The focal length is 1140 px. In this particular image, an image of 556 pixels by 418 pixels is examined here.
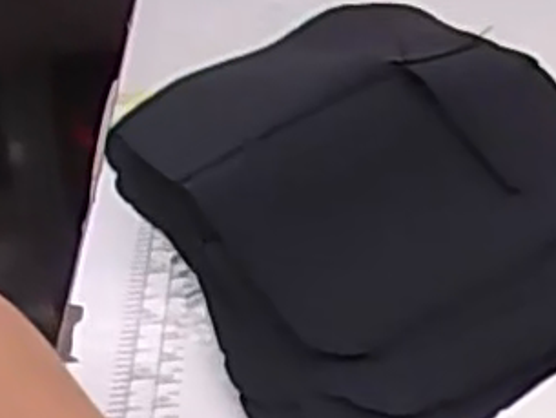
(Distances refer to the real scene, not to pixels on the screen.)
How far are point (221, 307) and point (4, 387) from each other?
0.302ft

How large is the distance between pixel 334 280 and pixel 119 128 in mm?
148

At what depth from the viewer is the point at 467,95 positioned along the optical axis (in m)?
0.43

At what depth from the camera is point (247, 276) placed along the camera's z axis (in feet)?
1.25

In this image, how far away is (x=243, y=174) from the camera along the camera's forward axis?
0.41 metres

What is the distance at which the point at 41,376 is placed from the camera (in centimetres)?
31.6

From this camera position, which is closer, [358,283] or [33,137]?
[358,283]

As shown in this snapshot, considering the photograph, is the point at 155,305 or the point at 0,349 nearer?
the point at 0,349

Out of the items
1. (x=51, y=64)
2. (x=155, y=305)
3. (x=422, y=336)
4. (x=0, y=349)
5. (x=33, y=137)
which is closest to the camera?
(x=0, y=349)

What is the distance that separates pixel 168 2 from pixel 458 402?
30.4 cm

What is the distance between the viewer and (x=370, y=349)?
1.167ft

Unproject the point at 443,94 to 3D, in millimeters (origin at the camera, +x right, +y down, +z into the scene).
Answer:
(62, -43, 423)

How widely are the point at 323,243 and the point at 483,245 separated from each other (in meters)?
0.05

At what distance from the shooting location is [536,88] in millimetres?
442

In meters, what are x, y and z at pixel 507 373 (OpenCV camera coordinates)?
(0.071, 0.051, 0.347)

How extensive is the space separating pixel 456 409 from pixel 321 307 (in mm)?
56

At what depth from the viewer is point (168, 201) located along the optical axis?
420 millimetres

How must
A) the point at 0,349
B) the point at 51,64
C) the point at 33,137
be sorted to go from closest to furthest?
the point at 0,349 → the point at 51,64 → the point at 33,137

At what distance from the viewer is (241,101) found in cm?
46.9

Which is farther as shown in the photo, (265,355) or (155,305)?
(155,305)

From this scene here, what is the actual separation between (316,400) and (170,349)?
6.0cm

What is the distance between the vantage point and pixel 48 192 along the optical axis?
0.89m

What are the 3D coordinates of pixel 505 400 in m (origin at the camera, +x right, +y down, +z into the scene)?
(0.069, 0.058, 0.342)
